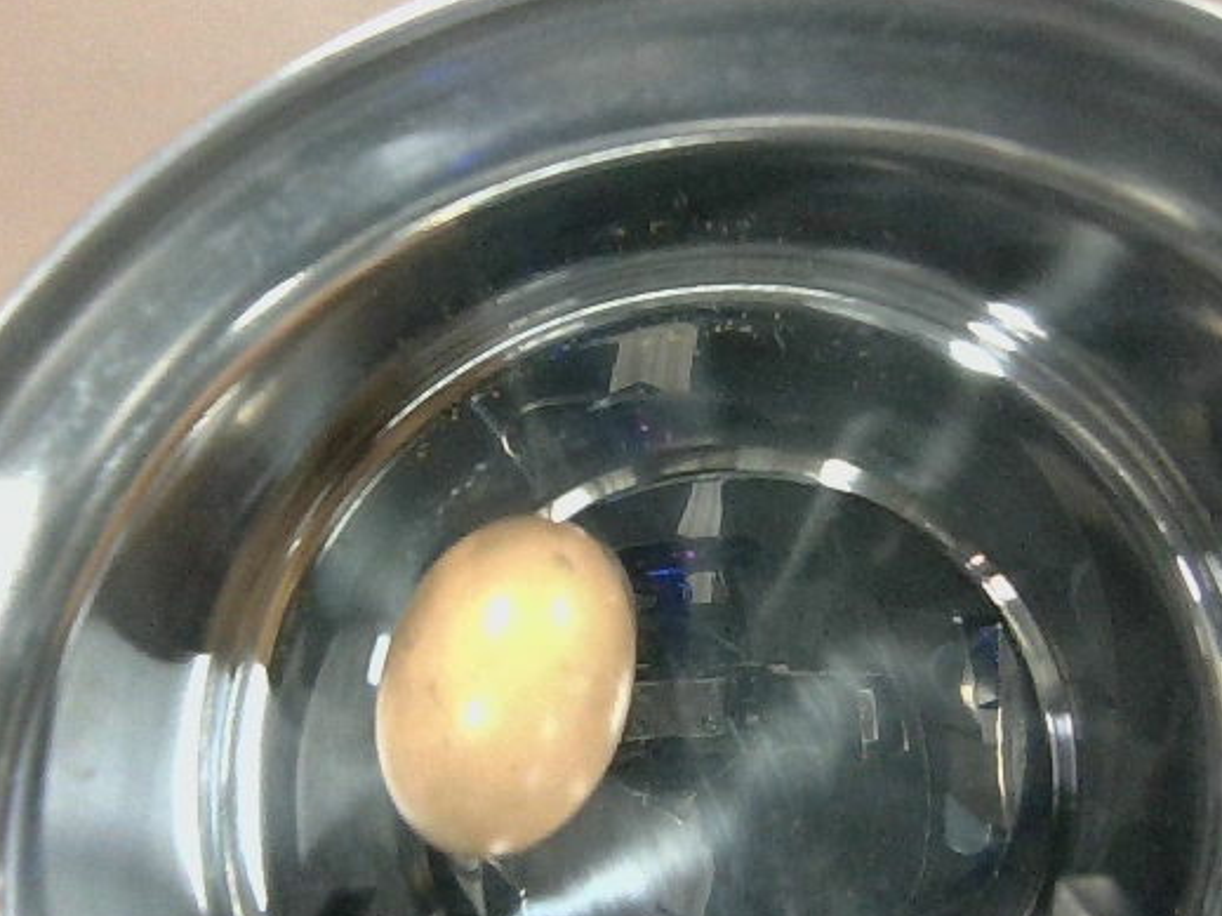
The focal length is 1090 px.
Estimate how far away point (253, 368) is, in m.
0.142
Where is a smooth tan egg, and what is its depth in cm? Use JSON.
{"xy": [505, 695], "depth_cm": 17.6}
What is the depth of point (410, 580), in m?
0.205
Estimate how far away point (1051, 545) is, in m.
0.203
